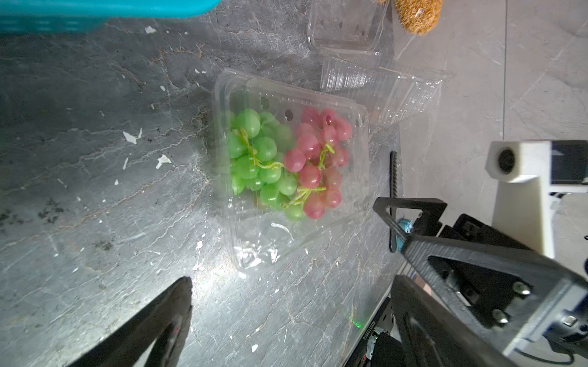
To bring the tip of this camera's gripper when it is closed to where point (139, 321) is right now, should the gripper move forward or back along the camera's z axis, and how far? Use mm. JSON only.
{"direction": "back", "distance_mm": 28}

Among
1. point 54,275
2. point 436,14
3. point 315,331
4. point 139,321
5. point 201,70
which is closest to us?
point 139,321

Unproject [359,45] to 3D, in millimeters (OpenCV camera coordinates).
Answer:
(112, -208, 350)

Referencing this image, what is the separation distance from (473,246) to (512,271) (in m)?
0.022

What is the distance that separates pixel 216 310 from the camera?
0.618ft

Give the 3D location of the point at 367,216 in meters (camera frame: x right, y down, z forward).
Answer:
(0.139, 0.071, 0.386)

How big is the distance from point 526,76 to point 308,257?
1.669ft

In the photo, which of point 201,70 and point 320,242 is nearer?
point 201,70

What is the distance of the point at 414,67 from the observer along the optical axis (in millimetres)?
498

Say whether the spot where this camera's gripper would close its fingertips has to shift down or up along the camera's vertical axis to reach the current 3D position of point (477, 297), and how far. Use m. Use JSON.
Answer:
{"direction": "down", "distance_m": 0.028}

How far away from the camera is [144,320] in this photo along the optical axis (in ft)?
0.221

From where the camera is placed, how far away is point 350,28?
32.9 cm

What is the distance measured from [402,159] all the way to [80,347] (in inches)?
23.30

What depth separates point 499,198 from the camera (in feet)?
0.589

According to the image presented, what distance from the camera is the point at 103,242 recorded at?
0.134 m

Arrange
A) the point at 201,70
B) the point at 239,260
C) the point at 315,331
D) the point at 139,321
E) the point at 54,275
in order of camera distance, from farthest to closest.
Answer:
the point at 315,331 > the point at 239,260 > the point at 201,70 > the point at 54,275 > the point at 139,321

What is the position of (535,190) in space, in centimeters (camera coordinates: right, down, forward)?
(18.1, 1.1, 15.3)

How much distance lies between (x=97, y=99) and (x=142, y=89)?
26 mm

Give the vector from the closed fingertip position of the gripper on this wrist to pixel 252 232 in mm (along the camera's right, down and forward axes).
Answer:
(-41, 4, 115)

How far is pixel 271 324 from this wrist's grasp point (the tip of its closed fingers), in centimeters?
17.7

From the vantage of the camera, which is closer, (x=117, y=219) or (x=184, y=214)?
(x=117, y=219)

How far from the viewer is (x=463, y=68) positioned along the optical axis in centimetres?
43.8

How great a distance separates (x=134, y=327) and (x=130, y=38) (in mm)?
166

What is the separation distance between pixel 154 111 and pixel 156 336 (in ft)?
0.450

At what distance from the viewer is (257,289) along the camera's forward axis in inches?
8.63

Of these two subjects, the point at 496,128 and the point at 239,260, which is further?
the point at 496,128

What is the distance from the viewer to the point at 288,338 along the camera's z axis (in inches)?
9.98
